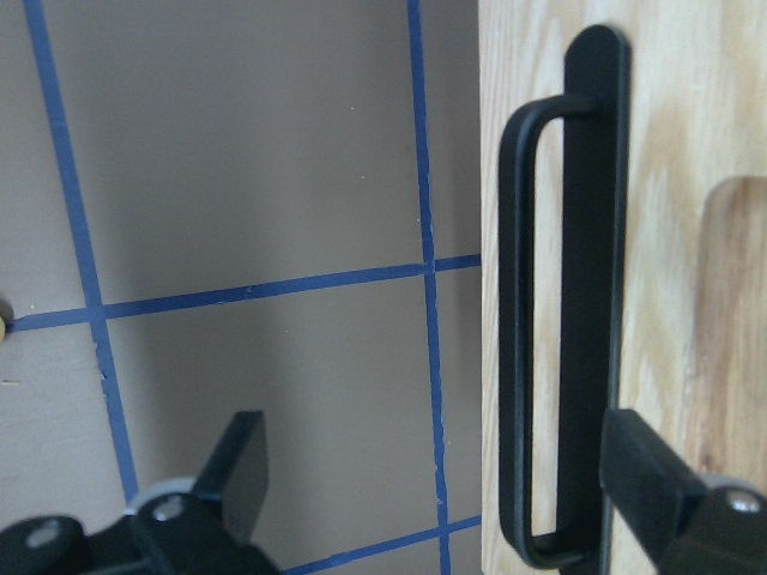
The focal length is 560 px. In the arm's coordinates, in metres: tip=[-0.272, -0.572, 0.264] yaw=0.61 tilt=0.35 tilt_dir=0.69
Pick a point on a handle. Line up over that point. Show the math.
Handle: pixel (592, 104)
Going straight down, the gripper lands at: (292, 278)
Error right in the picture ≈ 0.074 m
Error up in the picture ≈ 0.094 m
Picture right, in the arm's axes = (cos(yaw), sin(yaw)) = (cos(0.61), sin(0.61)) = (0.820, 0.573)
Picture up, in the arm's axes = (-sin(yaw), cos(yaw)) = (-0.573, 0.820)
Move = error right × picture right + error up × picture up = 0.074 × (0.820, 0.573) + 0.094 × (-0.573, 0.820) = (0.007, 0.119) m
New position = tip + move = (-0.272, -0.572) + (0.007, 0.119) = (-0.265, -0.453) m
Length of the move = √(0.007² + 0.119²) = 0.119 m
Lined up before moving (within 0.02 m)? 0.119 ≥ 0.02, so no
